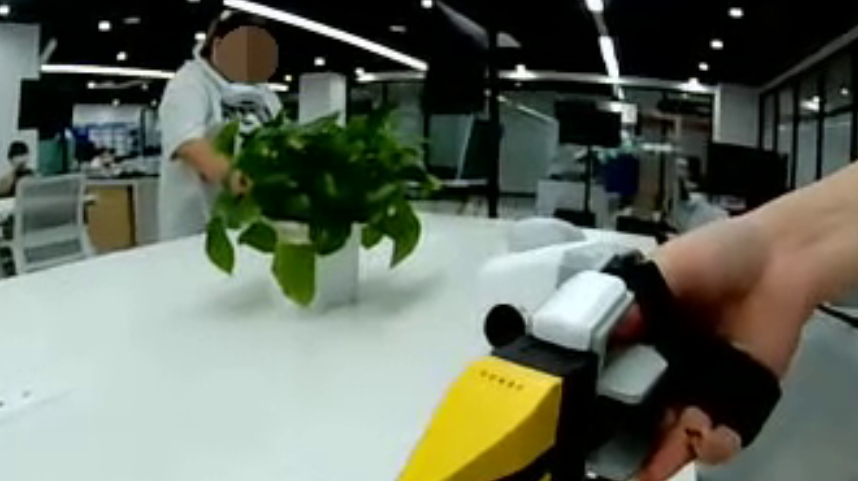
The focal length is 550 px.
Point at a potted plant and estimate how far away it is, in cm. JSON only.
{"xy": [328, 188], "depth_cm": 72.1}
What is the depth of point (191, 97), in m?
1.484
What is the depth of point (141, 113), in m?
5.483
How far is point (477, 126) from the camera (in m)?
2.020
